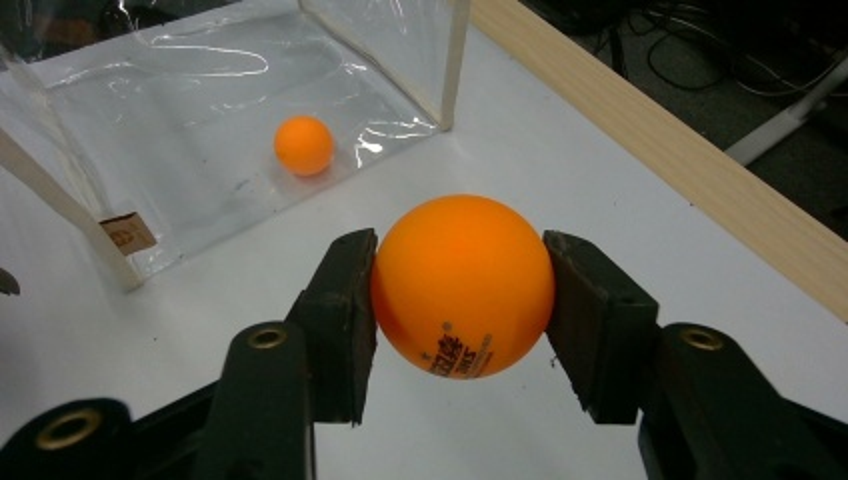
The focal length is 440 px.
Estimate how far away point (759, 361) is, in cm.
26.4
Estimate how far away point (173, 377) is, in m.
0.237
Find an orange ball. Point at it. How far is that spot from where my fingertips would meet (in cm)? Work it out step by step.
Where the fingertips would meet: at (457, 264), depth ≈ 11.2 cm
Orange ball: at (305, 137), depth ≈ 28.9 cm
Ahead = object depth − fingertip depth = 28.9 − 11.2 = 17.7 cm
Right of the fingertips ≈ -8.7 cm
Down from the fingertips ≈ -7.5 cm
Total distance = √(ahead² + right² + down²) = √(17.7² + (-8.7)² + (-7.5)²) = 21.1 cm
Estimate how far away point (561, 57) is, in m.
0.439
